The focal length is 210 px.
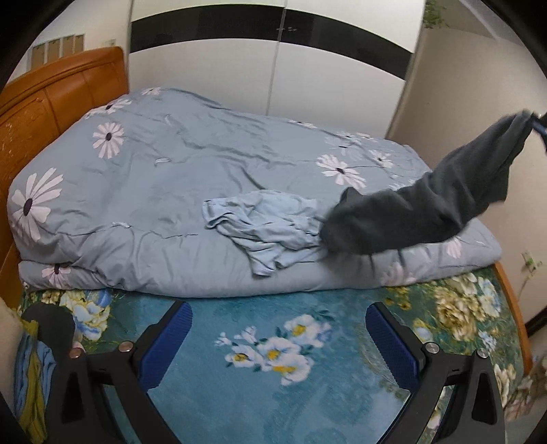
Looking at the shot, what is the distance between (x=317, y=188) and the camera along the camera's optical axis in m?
0.707

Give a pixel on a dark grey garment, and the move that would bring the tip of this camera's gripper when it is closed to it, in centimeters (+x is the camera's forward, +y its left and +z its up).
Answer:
[427, 208], offset (13.8, -24.6, 8.2)

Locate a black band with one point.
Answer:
[251,22]

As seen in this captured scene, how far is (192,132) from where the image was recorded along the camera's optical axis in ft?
2.792

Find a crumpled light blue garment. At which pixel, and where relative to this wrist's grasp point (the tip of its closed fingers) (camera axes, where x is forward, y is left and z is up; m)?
(262, 224), offset (0.359, 0.026, 0.064)

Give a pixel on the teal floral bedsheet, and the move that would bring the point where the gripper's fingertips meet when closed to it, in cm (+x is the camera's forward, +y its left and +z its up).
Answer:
(274, 344), offset (25.4, -0.1, -18.1)

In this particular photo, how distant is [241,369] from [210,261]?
0.237 metres

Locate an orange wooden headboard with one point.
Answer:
(50,99)

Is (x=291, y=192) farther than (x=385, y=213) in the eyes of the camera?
Yes

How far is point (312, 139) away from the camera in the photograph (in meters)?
1.014

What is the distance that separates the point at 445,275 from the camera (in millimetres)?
527

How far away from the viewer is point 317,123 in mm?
1486

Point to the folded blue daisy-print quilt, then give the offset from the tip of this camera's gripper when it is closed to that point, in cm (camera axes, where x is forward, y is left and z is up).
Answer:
(154, 178), offset (50.1, 42.0, 24.4)

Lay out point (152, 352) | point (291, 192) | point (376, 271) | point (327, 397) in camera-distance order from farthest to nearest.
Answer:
1. point (291, 192)
2. point (376, 271)
3. point (327, 397)
4. point (152, 352)

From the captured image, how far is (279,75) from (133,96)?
99.1cm

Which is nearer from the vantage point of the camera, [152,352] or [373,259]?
[152,352]

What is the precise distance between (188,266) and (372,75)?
1820 millimetres

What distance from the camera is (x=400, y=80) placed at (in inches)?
45.96

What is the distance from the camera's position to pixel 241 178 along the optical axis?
70.3 centimetres

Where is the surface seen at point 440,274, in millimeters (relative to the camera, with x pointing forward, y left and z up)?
(521, -542, -120)

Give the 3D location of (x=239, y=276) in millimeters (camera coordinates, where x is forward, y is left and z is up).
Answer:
(434, 74, -82)

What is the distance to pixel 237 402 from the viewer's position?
29.7cm

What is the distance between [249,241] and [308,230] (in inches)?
5.89
